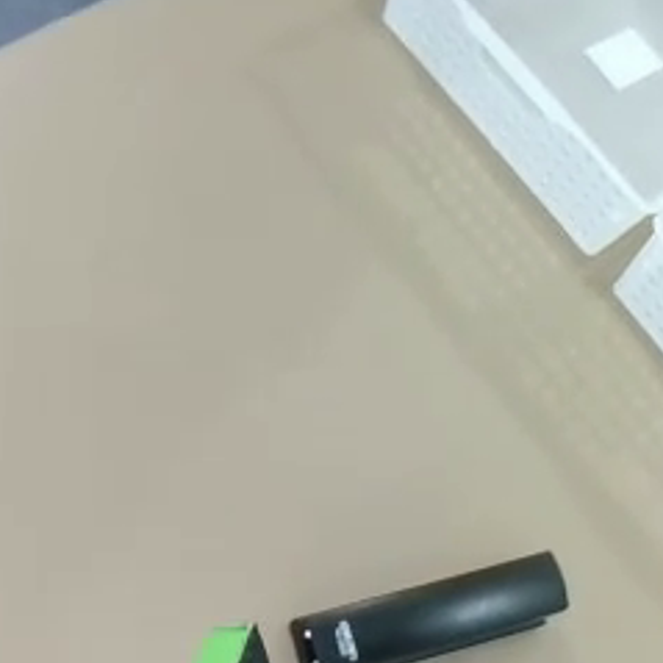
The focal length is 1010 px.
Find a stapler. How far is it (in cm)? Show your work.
Location: (425, 620)
Edges: (297, 657), (564, 584)
Size in the image = sqrt((564 - 297)^2 + (657 - 584)^2) = 277 px
Actual size: about 12.1 cm
Depth = focal length * actual size / size in the image = 1010 * 12.1 / 277 = 44.1 cm
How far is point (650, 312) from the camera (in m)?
0.55
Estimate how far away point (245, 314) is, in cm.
49.0
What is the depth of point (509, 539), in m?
0.49
